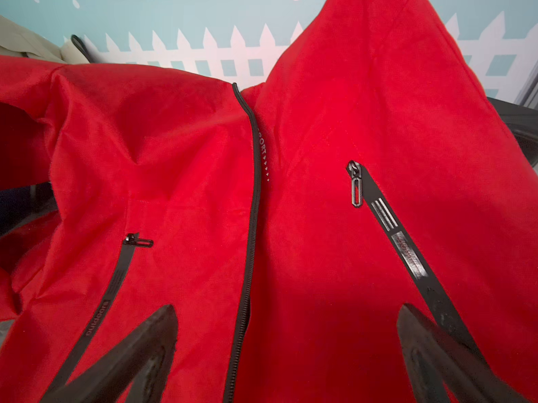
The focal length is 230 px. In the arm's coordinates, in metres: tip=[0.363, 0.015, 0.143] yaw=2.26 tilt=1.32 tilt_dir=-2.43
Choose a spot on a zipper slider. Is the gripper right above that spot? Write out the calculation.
Zipper slider: pixel (353, 168)
Where the gripper would land: (300, 390)
Gap right in the picture: about 0.057 m
Gap up in the picture: about 0.133 m
Picture right, in the arm's axes = (cos(yaw), sin(yaw)) = (cos(2.26), sin(2.26)) = (-0.636, 0.772)
Picture up, in the arm's axes = (-sin(yaw), cos(yaw)) = (-0.772, -0.636)
Move = gap right * picture right + gap up * picture up = 0.057 * (-0.636, 0.772) + 0.133 * (-0.772, -0.636) = (-0.139, -0.041) m
New position = tip + move = (0.363, 0.015) + (-0.139, -0.041) = (0.224, -0.026) m
Length of the move = sqrt((-0.139)^2 + (-0.041)^2) = 0.145 m
Lined up (within 0.02 m)? 0.145 >= 0.02, so no
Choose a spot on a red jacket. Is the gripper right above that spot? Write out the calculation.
Red jacket: pixel (144, 146)
Where the gripper would land: (300, 390)
Gap right in the picture: about -0.164 m
Gap up in the picture: about 0.184 m
Picture right, in the arm's axes = (cos(yaw), sin(yaw)) = (cos(2.26), sin(2.26)) = (-0.636, 0.772)
Picture up, in the arm's axes = (-sin(yaw), cos(yaw)) = (-0.772, -0.636)
Move = gap right * picture right + gap up * picture up = -0.164 * (-0.636, 0.772) + 0.184 * (-0.772, -0.636) = (-0.038, -0.244) m
New position = tip + move = (0.363, 0.015) + (-0.038, -0.244) = (0.325, -0.229) m
Length of the move = sqrt((-0.038)^2 + (-0.244)^2) = 0.247 m
Lined up (within 0.02 m)? 0.247 >= 0.02, so no
